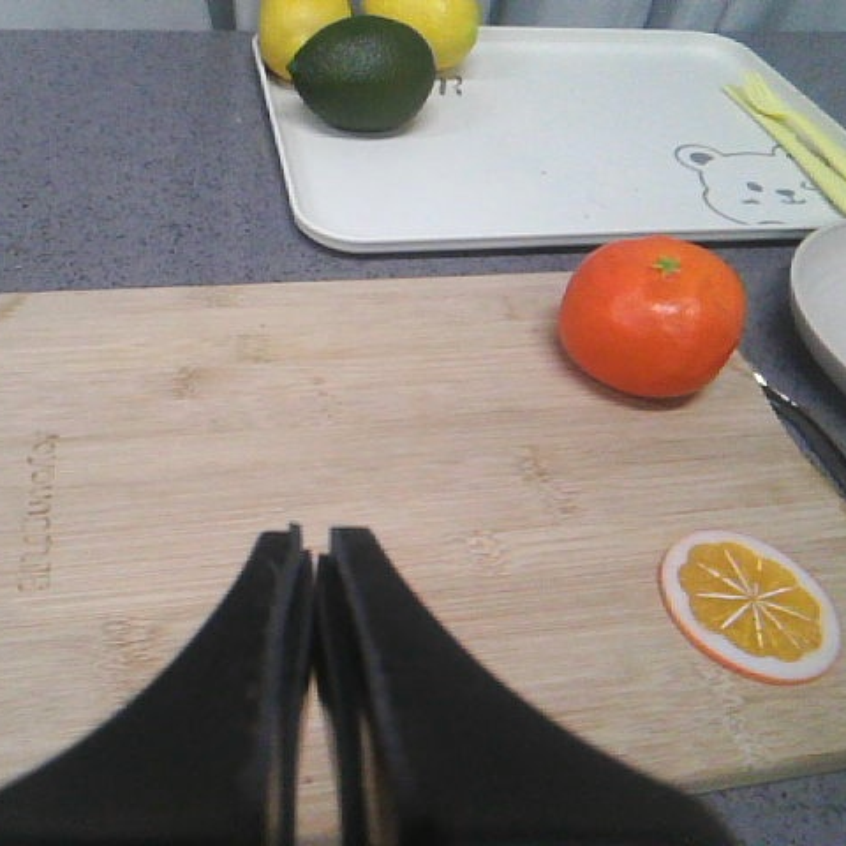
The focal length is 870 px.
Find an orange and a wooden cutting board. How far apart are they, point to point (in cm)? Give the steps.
Orange: at (653, 307), depth ≈ 34.0 cm
Wooden cutting board: at (163, 423), depth ≈ 33.3 cm
Difference in the image plane ≈ 19.5 cm
Depth difference = 34.0 - 33.3 = 0.7 cm
Total distance = sqrt(difference in the image plane^2 + depth difference^2) = sqrt(19.5^2 + 0.7^2) = 19.5 cm
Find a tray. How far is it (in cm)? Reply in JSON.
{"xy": [570, 136], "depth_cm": 55.2}
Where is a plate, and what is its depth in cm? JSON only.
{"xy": [836, 256], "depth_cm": 46.8}
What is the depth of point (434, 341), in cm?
38.5
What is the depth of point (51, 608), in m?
0.27
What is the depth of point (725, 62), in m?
0.65
